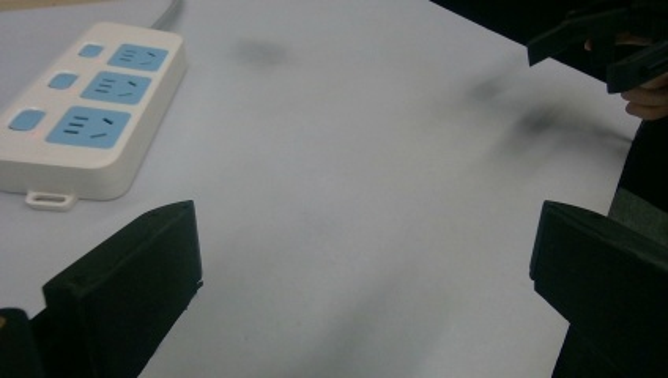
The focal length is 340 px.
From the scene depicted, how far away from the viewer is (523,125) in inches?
14.46

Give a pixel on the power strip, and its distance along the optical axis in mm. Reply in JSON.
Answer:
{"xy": [82, 111], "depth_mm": 205}

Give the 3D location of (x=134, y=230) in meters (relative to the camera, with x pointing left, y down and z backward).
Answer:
(0.042, 0.009, -0.071)

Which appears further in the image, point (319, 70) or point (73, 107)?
point (319, 70)

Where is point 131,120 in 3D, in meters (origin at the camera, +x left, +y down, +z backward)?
(0.124, -0.042, -0.208)

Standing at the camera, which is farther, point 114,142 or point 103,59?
point 103,59

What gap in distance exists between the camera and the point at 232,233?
0.207m

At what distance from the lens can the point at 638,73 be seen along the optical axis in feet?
0.805

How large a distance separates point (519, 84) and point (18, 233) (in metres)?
0.502

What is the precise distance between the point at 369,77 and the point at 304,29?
114 mm

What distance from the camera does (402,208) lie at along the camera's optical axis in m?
0.249

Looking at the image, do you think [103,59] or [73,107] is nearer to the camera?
[73,107]

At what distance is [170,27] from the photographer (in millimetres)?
350

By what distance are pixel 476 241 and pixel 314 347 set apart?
0.139 metres

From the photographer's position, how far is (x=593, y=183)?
320 millimetres

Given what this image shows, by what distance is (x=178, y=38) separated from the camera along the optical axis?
0.283m

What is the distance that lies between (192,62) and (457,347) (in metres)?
0.314

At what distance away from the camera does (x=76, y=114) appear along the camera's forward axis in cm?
20.2
